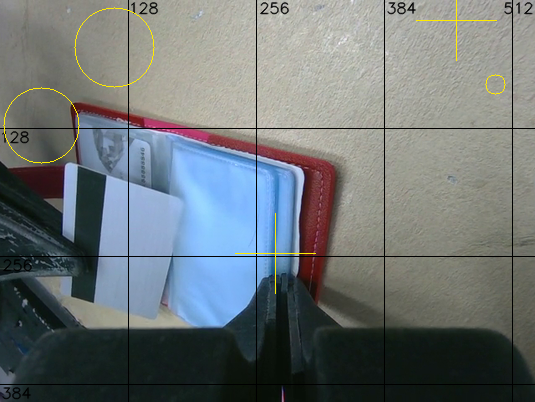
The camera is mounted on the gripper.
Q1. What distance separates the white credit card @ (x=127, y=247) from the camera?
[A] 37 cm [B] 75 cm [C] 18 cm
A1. [C]

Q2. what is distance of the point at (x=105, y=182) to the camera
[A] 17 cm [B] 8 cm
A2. [A]

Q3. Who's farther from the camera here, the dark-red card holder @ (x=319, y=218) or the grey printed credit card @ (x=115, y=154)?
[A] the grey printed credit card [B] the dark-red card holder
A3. [A]

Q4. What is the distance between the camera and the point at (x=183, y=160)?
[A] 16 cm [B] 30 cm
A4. [A]

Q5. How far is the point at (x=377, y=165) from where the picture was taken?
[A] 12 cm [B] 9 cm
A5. [A]

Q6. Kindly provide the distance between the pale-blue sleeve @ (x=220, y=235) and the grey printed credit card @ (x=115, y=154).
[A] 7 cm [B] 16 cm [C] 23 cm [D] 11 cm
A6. [A]

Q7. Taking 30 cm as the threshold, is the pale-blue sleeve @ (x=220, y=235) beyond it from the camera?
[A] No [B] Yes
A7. [A]

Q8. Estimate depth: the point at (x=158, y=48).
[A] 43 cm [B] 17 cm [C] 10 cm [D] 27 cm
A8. [B]

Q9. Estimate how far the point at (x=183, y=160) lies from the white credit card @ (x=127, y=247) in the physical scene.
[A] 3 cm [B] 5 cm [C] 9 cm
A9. [B]

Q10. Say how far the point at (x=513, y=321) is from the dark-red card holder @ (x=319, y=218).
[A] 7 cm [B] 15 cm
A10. [A]

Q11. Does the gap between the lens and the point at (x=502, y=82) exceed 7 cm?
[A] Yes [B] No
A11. [A]

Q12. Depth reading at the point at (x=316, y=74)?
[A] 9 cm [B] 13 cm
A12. [B]

